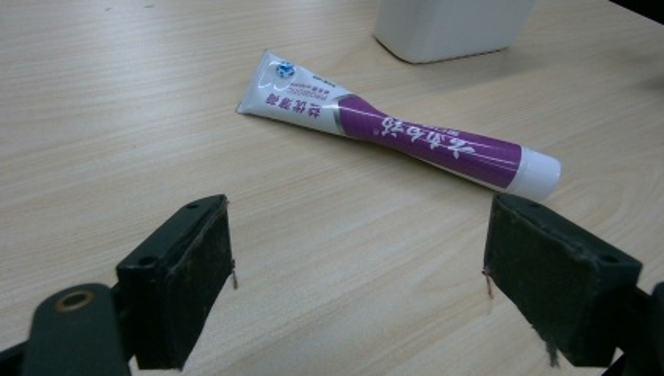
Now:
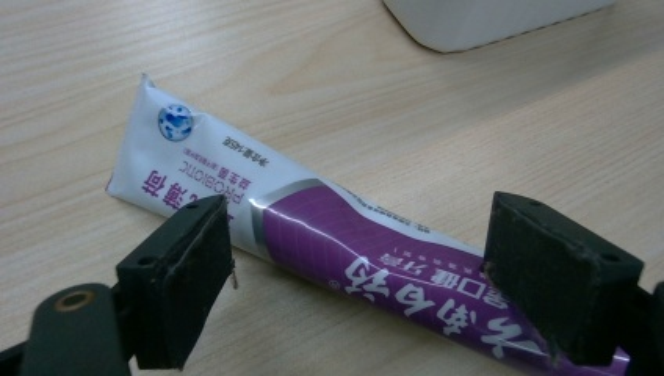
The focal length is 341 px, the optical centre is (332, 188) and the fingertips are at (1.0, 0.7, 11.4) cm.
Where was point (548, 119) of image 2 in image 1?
[476, 95]
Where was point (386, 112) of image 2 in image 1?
[386, 87]
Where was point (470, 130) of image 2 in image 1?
[433, 97]
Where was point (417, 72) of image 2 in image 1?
[400, 71]
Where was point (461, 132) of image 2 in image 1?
[428, 97]
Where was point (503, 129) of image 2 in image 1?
[451, 97]
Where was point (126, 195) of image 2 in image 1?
[252, 108]
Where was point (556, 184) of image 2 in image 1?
[482, 121]
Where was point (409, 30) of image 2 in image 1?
[393, 51]
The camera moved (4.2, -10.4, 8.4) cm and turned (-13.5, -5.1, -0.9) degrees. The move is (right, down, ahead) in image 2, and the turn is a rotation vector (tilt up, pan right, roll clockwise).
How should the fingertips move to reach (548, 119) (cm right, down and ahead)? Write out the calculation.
Match in image 1: (476, 95)
Lens distortion: small
Corrected for the turn = (476, 95) rotated by (13.5, 5.1, 0.9) degrees = (533, -3)
Disparity in y = -3 - 119 = -122 px
Pixels from centre = -3 - 188 = -191 px
Depth = (focal length * move down - pixels from centre * move ahead) / disparity = (341 * (-10.4) - (-191) * 8.4) / (-122) = (-3546.4 - (-1604.4)) / (-122) = -1942 / (-122) = 15.9 cm
Right of the camera ~ 10.2 cm
Down from the camera ~ -3.2 cm
Offset = (right, down, depth) - fingertips = (10.2, -3.2, 15.9) - (1.0, 0.7, 11.4) = (9.2, -3.9, 4.5) cm
Would the fingertips close on that exact spot? no
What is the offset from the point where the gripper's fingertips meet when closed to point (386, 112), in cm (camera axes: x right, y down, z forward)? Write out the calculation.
Match in image 1: (386, 87)
Lens distortion: small
Corrected for the turn = (386, 87) rotated by (13.5, 5.1, 0.9) degrees = (428, -11)
Disparity in y = -11 - 112 = -123 px
Pixels from centre = -11 - 188 = -199 px
Depth = (focal length * move down - pixels from centre * move ahead) / disparity = (341 * (-10.4) - (-199) * 8.4) / (-123) = (-3546.4 - (-1671.6)) / (-123) = -1874.8 / (-123) = 15.2 cm
Right of the camera = (x - centre x) * depth / focal length = (386 - 332) * 15.2 / 341 = 2.4 cm
Down from the camera = (y - centre y) * depth / focal length = (112 - 188) * 15.2 / 341 = -3.4 cm
Offset = (right, down, depth) - fingertips = (2.4, -3.4, 15.2) - (1.0, 0.7, 11.4) = (1.4, -4.1, 3.8) cm
Would the fingertips close on that exact spot? no
